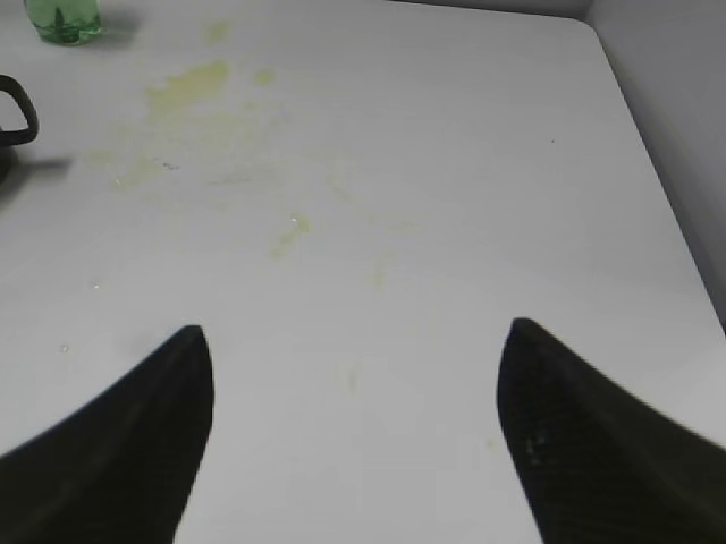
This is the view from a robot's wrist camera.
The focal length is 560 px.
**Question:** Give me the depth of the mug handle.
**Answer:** About 14.8 inches

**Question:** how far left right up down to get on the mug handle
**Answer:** Left: 9.1 inches, then up: 0.7 inches

